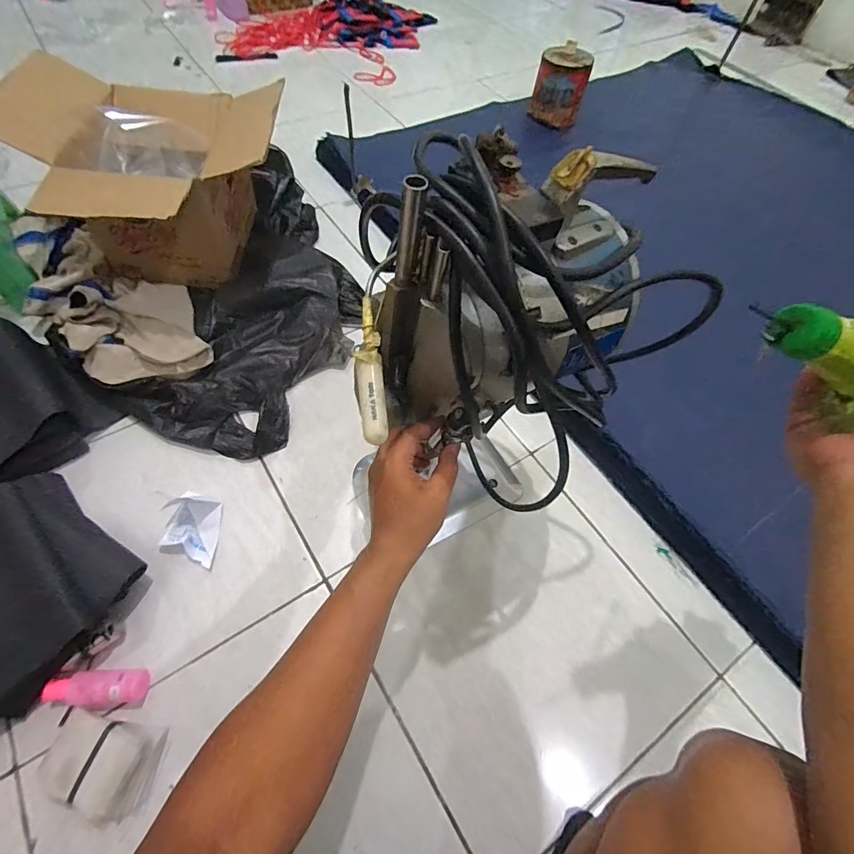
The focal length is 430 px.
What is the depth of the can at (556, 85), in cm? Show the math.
Edges: (573, 40), (549, 128)
Actual size ≈ 26.7 cm
Size in the image = √((573 − 549)² + (128 − 40)²) = 91 px
Distance = focal length × actual size ÷ size in the image = 430 × 26.7 ÷ 91 = 126.2 cm
